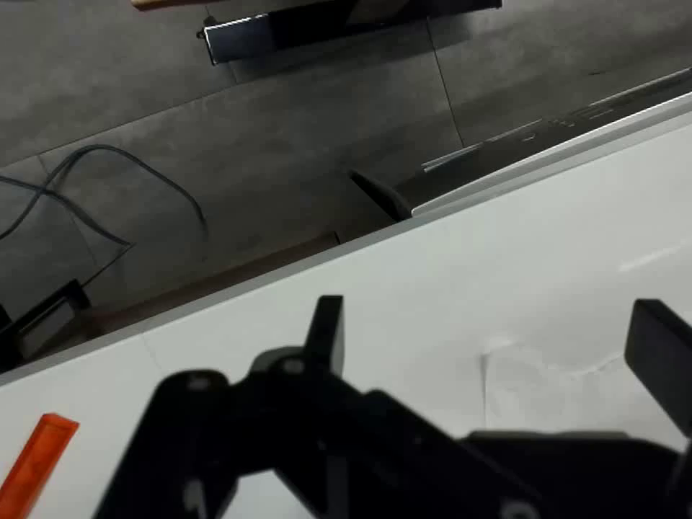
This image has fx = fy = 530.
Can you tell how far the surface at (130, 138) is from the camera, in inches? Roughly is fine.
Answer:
Along the camera's viewing axis, the surface at (130, 138) is 48in out.
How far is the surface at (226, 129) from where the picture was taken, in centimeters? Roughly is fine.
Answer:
The distance between the lens and the surface at (226, 129) is 122cm.
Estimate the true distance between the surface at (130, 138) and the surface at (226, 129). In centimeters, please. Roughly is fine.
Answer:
The straight-line distance between the surface at (130, 138) and the surface at (226, 129) is 21cm.
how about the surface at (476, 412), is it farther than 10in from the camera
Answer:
yes
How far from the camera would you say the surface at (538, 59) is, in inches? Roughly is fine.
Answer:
Measured from the camera, the surface at (538, 59) is 49in away.
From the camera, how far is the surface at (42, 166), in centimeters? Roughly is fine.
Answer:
From the lens, the surface at (42, 166) is about 121cm away.
